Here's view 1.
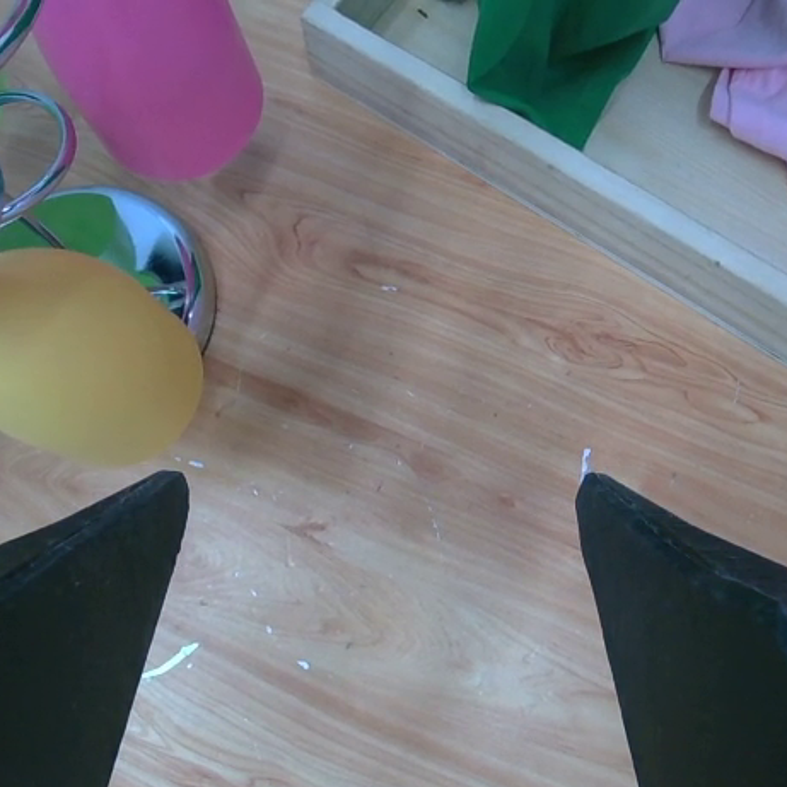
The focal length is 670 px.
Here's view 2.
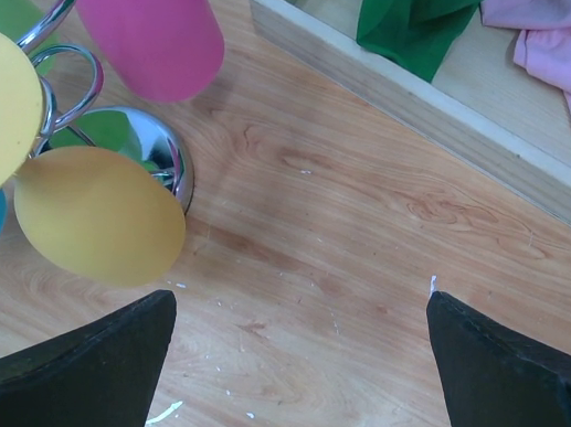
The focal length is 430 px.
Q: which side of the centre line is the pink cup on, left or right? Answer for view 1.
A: Left.
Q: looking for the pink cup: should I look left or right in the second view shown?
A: Left.
